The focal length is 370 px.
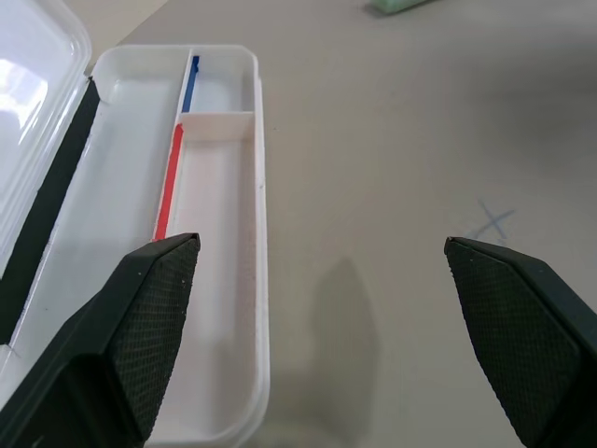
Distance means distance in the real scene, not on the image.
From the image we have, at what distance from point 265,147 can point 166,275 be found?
125 millimetres

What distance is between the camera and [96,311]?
0.203ft

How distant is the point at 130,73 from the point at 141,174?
0.245 ft

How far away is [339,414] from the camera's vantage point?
11.8cm

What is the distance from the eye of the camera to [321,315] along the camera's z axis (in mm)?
139

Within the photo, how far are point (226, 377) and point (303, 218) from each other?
0.247 ft

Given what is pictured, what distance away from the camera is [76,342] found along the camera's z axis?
0.187 feet

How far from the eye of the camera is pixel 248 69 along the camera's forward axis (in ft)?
0.694

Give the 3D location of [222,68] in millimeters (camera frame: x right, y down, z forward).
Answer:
(-44, -92, 214)

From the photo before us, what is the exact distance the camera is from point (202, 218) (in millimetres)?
162

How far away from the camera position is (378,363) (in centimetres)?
12.8

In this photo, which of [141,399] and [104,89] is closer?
[141,399]

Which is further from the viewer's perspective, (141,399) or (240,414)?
(240,414)

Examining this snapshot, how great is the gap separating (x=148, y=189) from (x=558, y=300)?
0.522ft

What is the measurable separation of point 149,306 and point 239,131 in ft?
0.434

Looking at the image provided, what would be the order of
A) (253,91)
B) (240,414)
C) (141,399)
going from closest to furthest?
(141,399), (240,414), (253,91)

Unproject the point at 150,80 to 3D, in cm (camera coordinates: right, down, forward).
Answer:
(-8.6, -8.4, 21.2)

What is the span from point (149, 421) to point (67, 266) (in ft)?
0.326

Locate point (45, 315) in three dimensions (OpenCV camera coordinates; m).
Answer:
(-0.092, 0.033, 0.132)

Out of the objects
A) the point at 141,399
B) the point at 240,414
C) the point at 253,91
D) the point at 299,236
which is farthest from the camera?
the point at 253,91

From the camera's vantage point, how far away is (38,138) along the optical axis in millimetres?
146

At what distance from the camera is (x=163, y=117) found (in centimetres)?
20.0

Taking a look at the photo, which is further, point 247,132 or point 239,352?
point 247,132
